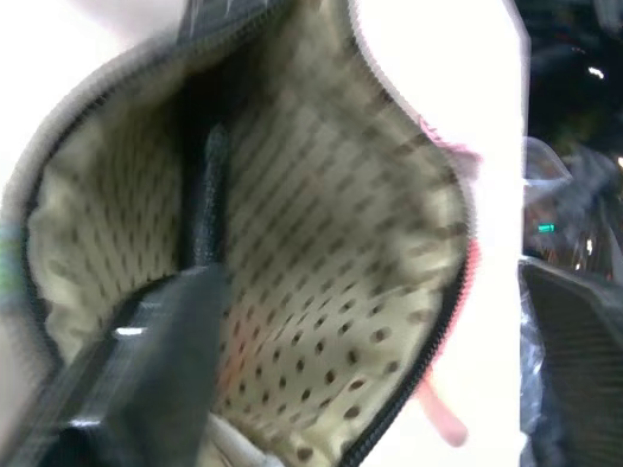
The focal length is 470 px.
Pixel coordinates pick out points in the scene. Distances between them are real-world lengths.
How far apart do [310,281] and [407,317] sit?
0.129ft

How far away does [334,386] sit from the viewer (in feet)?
0.421

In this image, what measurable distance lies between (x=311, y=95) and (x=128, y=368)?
0.350 feet

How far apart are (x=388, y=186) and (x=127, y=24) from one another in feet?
0.485

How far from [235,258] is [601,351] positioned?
0.403 feet

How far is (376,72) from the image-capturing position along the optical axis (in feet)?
0.420

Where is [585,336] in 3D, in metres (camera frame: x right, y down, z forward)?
(0.044, 0.017, 0.075)

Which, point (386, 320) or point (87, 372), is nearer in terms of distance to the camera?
point (87, 372)

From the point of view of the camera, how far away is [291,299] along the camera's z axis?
0.521ft

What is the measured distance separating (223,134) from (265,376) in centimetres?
8.5

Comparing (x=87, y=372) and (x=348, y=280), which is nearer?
(x=87, y=372)

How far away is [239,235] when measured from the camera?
0.171m

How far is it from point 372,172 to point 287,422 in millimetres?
73

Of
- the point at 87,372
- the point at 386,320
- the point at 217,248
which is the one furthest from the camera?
the point at 217,248

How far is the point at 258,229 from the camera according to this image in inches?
6.66

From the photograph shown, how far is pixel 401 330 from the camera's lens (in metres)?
0.127

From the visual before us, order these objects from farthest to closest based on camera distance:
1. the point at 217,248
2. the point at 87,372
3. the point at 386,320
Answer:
the point at 217,248 > the point at 386,320 > the point at 87,372

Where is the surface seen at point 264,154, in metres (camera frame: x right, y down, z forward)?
(-0.017, -0.028, 0.166)

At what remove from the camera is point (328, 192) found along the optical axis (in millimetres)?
152

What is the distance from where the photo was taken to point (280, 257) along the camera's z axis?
0.164m

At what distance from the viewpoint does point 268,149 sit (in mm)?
164

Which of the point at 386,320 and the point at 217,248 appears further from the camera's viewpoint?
the point at 217,248

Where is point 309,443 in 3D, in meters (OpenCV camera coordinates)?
(-0.001, 0.049, 0.110)
